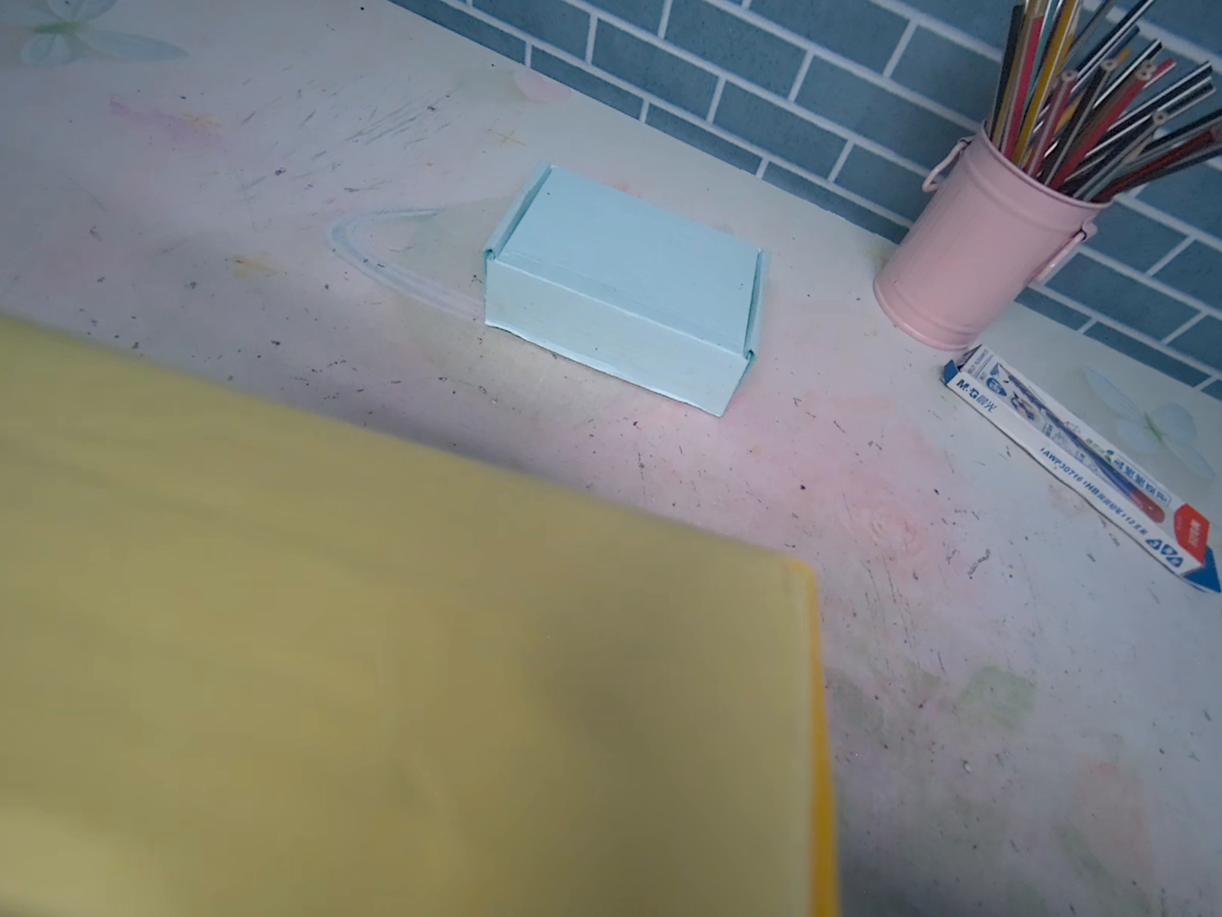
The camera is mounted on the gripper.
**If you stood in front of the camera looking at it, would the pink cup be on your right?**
No

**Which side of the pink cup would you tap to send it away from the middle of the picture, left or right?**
Left

